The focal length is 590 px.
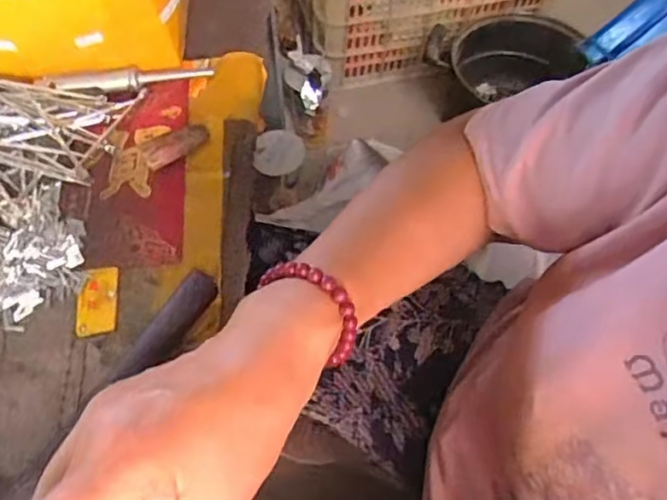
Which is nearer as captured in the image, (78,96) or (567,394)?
(567,394)

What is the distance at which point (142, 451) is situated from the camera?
8.86 inches

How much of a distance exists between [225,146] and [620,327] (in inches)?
11.06

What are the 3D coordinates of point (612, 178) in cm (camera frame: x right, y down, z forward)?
(13.8, -3.5, 29.5)

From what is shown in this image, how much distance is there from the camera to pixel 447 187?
372mm

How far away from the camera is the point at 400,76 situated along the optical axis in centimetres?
124.4

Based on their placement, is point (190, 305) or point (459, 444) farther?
point (459, 444)

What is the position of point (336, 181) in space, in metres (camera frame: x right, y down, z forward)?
(0.006, -0.113, 0.976)

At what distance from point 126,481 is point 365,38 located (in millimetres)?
1079

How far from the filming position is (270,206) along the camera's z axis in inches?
41.67

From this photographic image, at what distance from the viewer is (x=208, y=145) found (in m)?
0.427

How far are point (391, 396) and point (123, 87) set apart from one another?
337 mm

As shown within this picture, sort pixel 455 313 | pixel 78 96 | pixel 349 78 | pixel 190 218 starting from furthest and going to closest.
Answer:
pixel 349 78
pixel 455 313
pixel 78 96
pixel 190 218

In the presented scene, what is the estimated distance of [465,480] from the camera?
1.389ft

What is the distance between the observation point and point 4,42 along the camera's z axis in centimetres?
42.0

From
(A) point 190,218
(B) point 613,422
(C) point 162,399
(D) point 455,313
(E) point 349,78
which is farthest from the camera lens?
(E) point 349,78

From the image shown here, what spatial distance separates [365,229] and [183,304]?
11.8 centimetres

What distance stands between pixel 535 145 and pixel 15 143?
1.165 feet

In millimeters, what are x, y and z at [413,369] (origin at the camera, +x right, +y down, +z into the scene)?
(69, 103, 514)

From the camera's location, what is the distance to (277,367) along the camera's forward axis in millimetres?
266

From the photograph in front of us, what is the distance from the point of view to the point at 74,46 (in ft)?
1.399

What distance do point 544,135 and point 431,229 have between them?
83mm

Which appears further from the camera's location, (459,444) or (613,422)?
(459,444)
